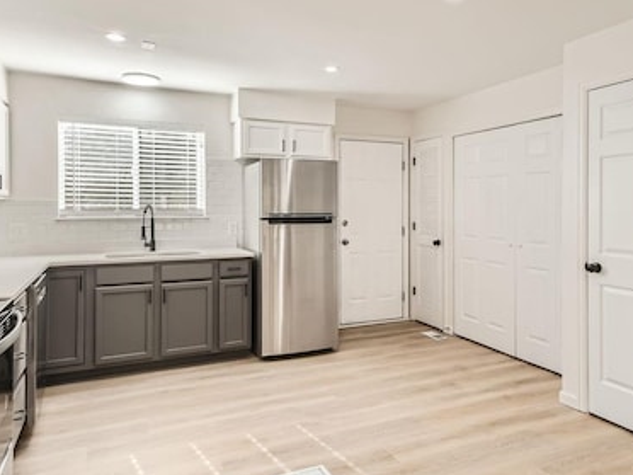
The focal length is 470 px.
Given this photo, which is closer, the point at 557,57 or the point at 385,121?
the point at 557,57

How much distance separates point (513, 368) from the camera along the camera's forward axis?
3.91m

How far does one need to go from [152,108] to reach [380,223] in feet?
8.73

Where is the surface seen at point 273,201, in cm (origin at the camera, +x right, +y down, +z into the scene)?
(-37, -33, 415)

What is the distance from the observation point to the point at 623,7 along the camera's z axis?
2467 millimetres

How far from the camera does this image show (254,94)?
4.38m

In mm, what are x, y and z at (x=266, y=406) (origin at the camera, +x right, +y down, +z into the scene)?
(-329, 1111, 3279)

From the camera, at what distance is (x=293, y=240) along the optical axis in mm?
4217

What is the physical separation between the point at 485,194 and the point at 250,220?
222cm

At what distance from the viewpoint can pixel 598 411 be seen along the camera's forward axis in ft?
9.84

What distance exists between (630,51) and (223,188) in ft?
11.5

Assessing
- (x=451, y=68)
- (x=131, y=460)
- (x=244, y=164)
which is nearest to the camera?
(x=131, y=460)

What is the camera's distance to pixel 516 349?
415 centimetres

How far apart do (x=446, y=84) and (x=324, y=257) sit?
194 centimetres

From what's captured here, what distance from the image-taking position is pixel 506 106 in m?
4.09

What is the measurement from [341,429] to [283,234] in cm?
178

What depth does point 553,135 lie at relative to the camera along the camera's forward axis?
3.66 meters

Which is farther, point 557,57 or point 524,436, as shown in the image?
point 557,57

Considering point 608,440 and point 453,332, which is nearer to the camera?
point 608,440

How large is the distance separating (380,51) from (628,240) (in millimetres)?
2028

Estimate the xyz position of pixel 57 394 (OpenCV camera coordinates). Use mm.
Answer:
(-1833, 1092, 3519)

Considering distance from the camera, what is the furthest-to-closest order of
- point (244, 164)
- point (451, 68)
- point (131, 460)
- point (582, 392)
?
1. point (244, 164)
2. point (451, 68)
3. point (582, 392)
4. point (131, 460)

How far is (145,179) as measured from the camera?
14.5 ft
